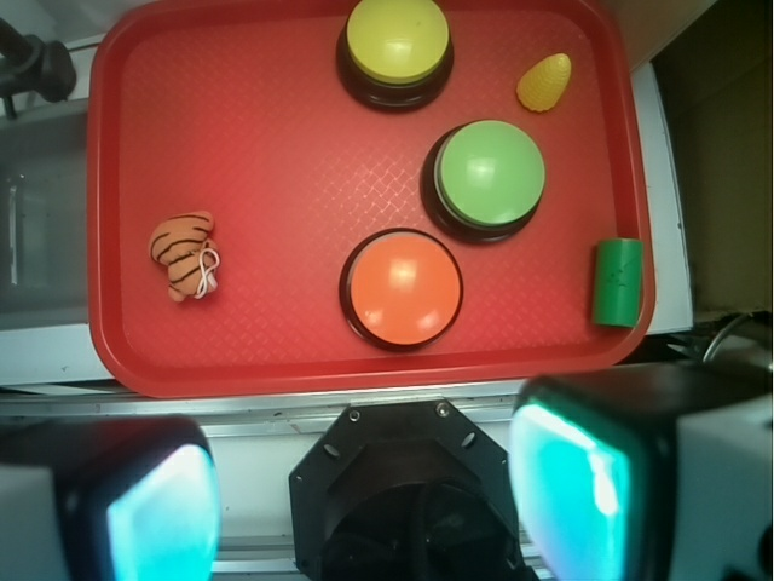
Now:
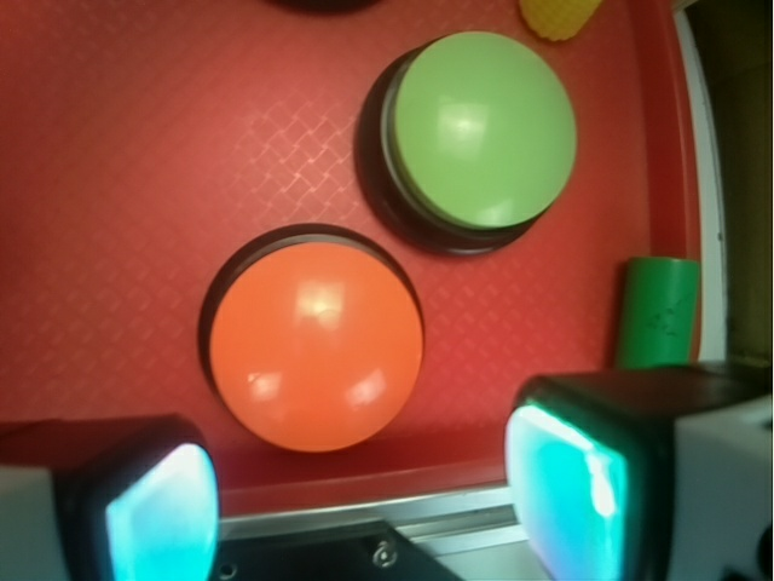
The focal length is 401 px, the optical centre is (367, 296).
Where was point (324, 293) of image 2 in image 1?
[405, 266]
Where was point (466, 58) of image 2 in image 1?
[478, 135]
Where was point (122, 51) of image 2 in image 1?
[295, 141]
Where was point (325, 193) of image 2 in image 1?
[405, 211]
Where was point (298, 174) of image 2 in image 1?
[389, 202]
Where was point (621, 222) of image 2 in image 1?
[593, 219]
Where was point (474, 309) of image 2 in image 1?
[495, 276]
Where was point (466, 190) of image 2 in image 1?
[481, 205]
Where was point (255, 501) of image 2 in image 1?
[369, 380]
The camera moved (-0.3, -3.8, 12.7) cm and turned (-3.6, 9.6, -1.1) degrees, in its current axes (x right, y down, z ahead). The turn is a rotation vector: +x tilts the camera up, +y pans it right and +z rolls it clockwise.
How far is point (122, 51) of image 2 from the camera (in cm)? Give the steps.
In image 1: (295, 141)
Lens distortion: too large to triangulate
Estimated depth ≈ 14.4 cm
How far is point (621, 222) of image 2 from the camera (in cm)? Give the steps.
In image 1: (593, 219)
Lens distortion: too large to triangulate
Estimated depth ≈ 19.2 cm
